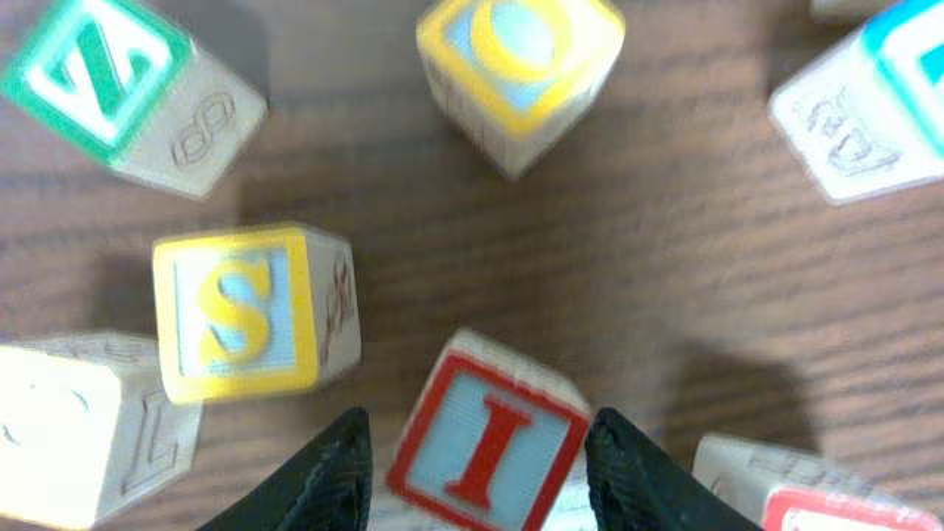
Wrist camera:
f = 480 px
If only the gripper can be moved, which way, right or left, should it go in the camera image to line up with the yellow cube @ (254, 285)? left
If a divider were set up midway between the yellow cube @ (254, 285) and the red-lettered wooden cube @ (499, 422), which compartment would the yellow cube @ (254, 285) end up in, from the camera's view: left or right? left
